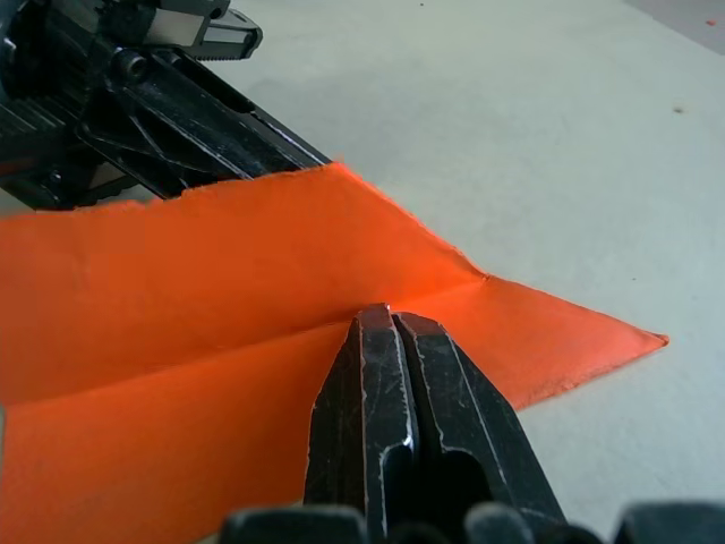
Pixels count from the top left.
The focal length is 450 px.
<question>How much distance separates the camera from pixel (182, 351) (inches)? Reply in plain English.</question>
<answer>Pixel (182, 351) lies at roughly 3.8 in from the camera.</answer>
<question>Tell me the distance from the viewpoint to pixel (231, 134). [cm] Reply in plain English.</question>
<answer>Along the camera's viewing axis, pixel (231, 134) is 9.2 cm out.</answer>
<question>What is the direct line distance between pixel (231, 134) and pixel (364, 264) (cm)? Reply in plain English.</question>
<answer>The segment joining pixel (231, 134) and pixel (364, 264) has a length of 4.0 cm.</answer>
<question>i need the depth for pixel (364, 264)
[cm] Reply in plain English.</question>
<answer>Along the camera's viewing axis, pixel (364, 264) is 10.4 cm out.</answer>
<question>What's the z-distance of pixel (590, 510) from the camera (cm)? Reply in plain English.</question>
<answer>Looking through the camera, pixel (590, 510) is about 8.8 cm away.</answer>
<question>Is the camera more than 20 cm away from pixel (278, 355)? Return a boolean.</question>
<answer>False</answer>
